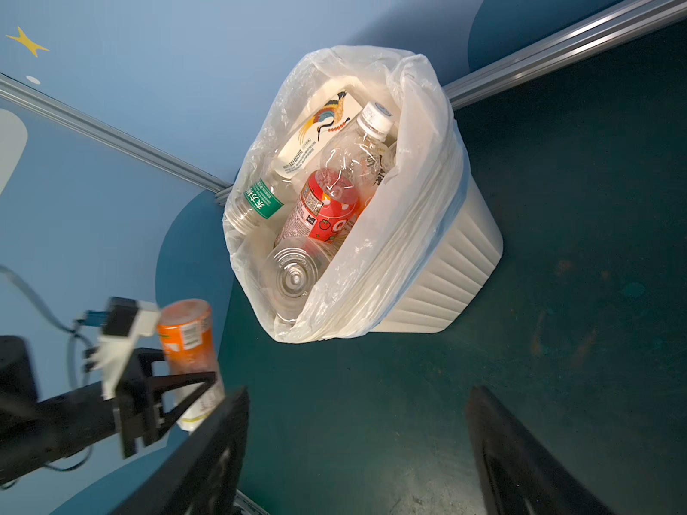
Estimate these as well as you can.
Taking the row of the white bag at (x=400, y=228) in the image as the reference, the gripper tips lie below it.
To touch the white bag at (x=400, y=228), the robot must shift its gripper 35mm to the right, 6mm up and 131mm forward.
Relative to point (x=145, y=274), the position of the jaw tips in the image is lower.
